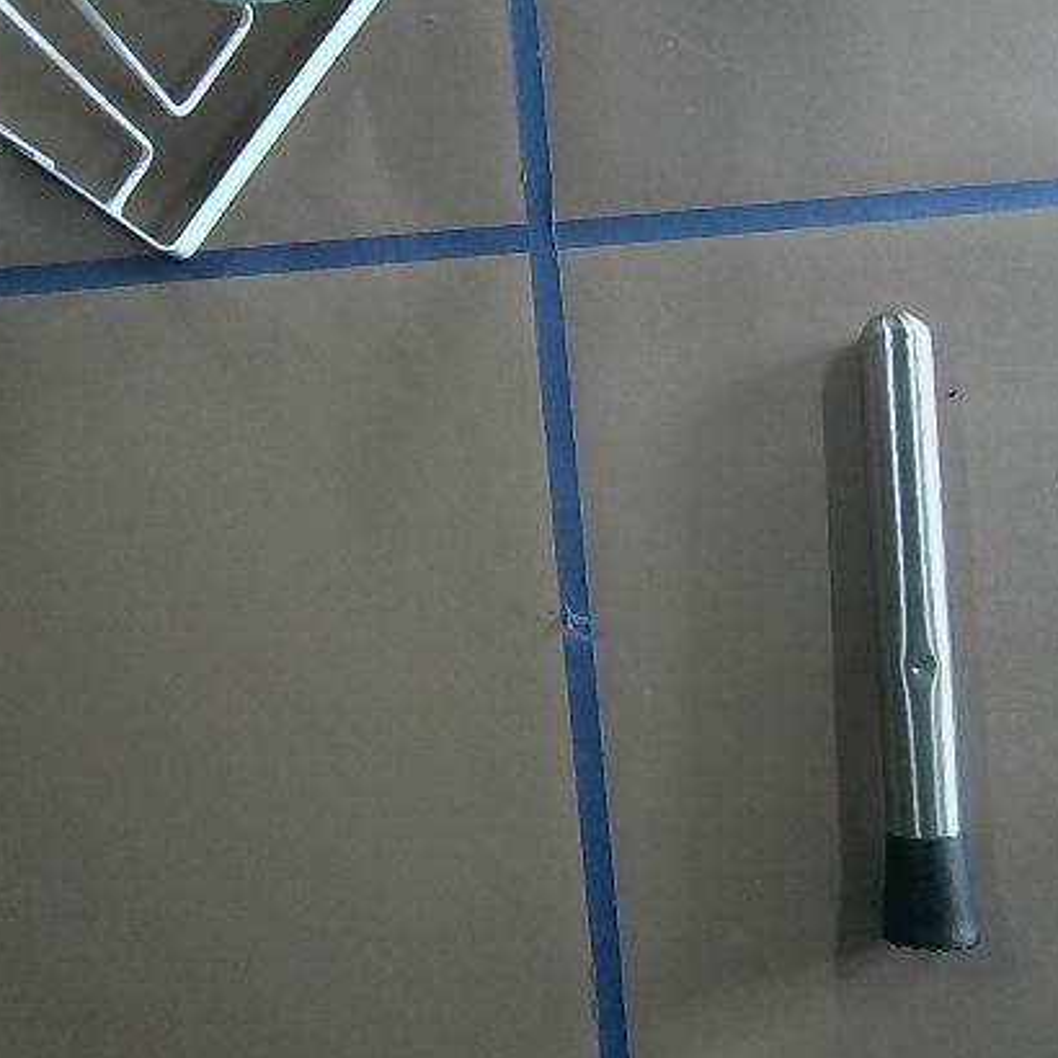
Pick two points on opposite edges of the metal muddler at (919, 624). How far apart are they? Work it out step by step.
Actual size: about 20.6 cm
Edge pixels: (908, 312), (932, 947)
Apparent size = sqrt((932 - 908)^2 + (947 - 312)^2) = 635 px
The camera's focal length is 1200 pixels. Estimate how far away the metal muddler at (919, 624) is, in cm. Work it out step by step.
Depth = focal length * actual size / apparent size = 1200 * 20.6 / 635 = 38.9 cm
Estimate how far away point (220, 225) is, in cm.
41.1
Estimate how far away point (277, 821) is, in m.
0.41
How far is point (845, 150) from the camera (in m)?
0.42
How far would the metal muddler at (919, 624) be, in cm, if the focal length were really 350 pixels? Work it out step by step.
Depth = focal length * actual size / apparent size = 350 * 20.6 / 635 = 11.4 cm
